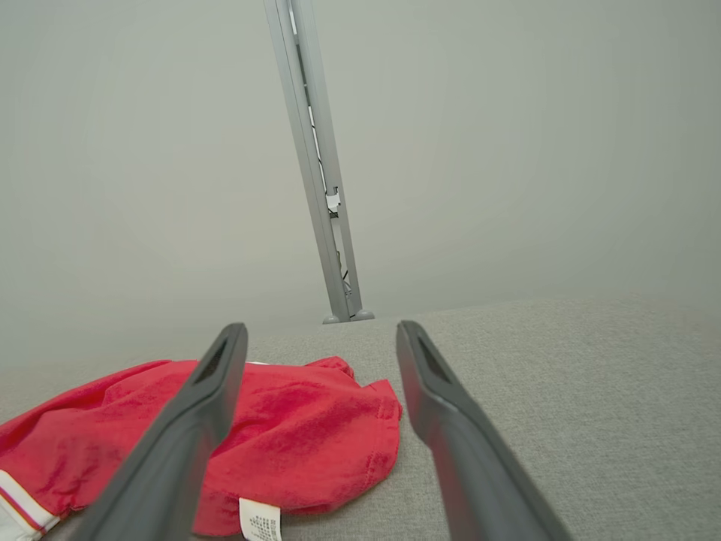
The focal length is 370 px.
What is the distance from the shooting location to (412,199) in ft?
2.21

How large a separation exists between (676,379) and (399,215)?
0.46 meters

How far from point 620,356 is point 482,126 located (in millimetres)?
425

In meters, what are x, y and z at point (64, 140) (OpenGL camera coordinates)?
(-0.545, 0.242, -0.618)

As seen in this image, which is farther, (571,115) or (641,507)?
(571,115)

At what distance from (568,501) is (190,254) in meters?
0.69

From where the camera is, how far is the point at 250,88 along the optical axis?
59.9cm

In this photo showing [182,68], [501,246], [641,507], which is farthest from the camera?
[501,246]

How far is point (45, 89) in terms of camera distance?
0.58 meters

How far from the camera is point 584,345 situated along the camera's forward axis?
0.35m

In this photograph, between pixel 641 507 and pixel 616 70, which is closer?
pixel 641 507

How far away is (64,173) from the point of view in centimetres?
64.1

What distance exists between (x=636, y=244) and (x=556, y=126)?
0.26m

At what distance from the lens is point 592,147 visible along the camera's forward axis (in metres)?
0.63

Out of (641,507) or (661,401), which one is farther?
(661,401)

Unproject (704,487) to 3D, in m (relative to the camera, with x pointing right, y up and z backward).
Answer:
(0.183, -0.116, -0.210)

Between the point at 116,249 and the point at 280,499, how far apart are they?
2.270ft

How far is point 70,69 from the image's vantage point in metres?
0.57

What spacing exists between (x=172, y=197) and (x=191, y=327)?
28.1 cm

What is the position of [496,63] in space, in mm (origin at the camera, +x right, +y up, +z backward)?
(207, 317, -591)

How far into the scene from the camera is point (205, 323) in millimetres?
763

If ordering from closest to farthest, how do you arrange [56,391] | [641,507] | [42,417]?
[641,507] → [42,417] → [56,391]

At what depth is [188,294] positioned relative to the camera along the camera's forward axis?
0.74 metres
